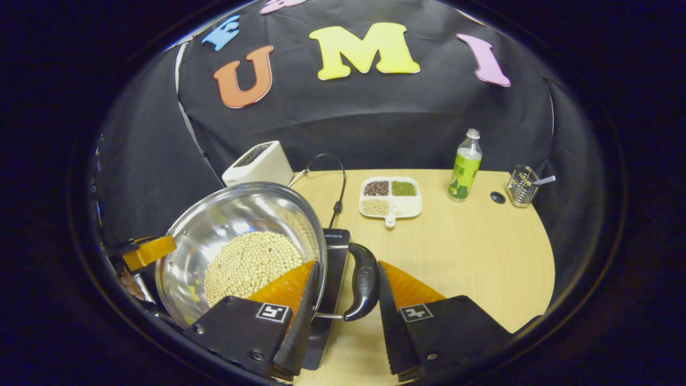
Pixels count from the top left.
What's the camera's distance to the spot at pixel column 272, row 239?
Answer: 20.8 cm.
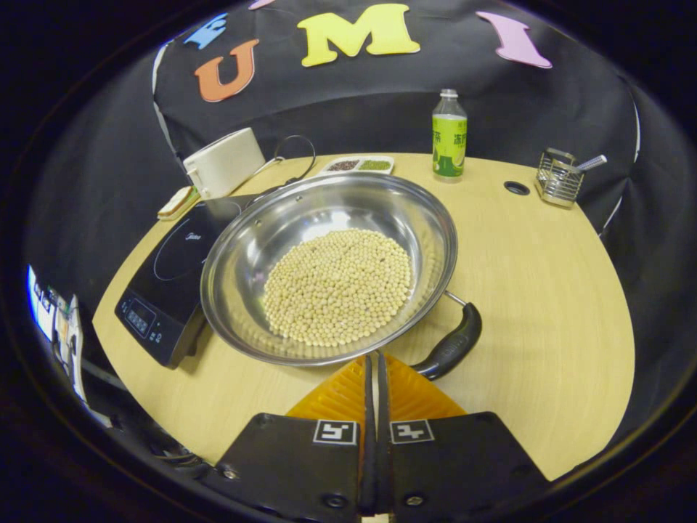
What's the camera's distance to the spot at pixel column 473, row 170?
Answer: 41.9 cm.
